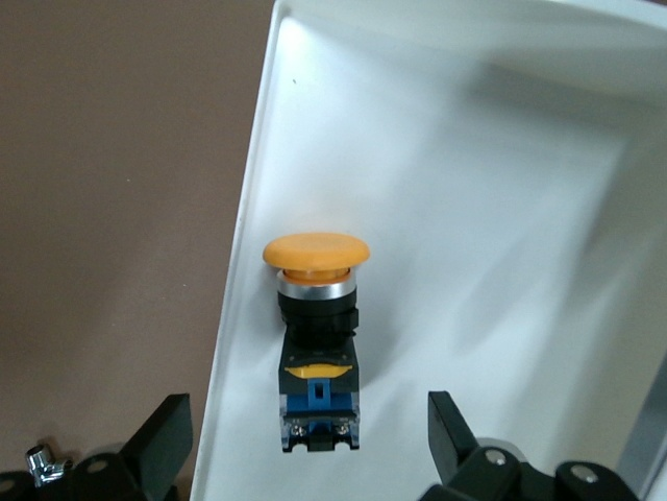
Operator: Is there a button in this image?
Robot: Yes.
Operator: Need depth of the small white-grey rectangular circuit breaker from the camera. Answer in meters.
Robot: I can't spot any small white-grey rectangular circuit breaker.
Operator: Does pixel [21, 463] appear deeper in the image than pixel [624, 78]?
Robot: Yes.
